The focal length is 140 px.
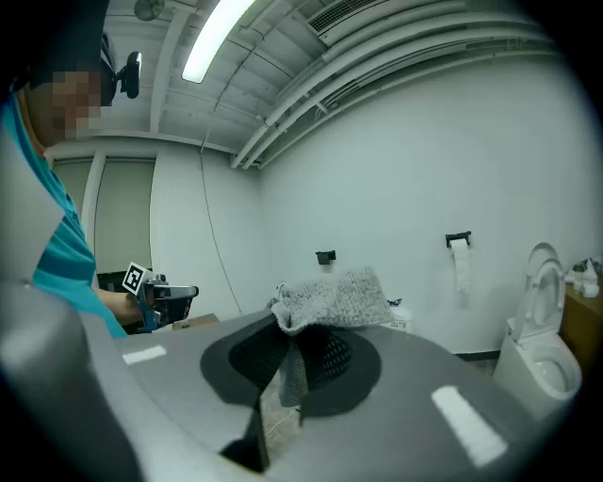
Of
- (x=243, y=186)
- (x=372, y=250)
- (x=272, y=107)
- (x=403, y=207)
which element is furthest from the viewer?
(x=243, y=186)

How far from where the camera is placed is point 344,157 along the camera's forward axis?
1.254 metres

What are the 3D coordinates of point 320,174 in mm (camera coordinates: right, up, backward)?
(240, 695, -1458)

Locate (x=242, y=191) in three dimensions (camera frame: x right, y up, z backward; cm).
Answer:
(-85.3, 71.9, -203.5)

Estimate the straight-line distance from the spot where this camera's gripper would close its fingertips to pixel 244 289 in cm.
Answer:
198.5

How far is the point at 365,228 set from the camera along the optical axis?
1190 mm

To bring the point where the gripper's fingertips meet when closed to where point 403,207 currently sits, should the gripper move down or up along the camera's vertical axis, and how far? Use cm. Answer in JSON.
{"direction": "up", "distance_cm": 29.7}

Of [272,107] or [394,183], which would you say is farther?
[272,107]

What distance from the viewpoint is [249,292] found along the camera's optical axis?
6.139ft

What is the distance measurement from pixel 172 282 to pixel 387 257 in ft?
7.101

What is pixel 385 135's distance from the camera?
963 mm

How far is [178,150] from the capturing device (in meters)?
1.404

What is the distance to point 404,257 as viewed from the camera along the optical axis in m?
0.973

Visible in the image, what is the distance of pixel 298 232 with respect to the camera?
68.19 inches

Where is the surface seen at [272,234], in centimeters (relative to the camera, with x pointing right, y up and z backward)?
(-38.2, 5.6, -208.2)

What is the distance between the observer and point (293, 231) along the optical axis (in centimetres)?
178.6

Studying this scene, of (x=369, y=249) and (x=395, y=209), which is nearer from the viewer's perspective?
(x=395, y=209)

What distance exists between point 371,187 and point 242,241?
67.28 inches

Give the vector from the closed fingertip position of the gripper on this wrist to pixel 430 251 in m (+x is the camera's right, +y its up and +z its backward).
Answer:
(0.986, -0.045, -0.732)

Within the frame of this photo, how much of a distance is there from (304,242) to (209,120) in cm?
200.0

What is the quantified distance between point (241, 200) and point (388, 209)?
1885 millimetres

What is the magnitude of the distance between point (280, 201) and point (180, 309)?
5.851ft

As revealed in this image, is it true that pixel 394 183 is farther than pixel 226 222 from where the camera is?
No

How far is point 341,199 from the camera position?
1.323m

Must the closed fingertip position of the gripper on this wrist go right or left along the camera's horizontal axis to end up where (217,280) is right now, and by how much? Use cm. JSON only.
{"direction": "left", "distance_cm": 101.5}

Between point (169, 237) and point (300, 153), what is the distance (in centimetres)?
185.1

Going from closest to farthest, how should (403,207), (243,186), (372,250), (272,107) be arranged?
(403,207) < (372,250) < (272,107) < (243,186)
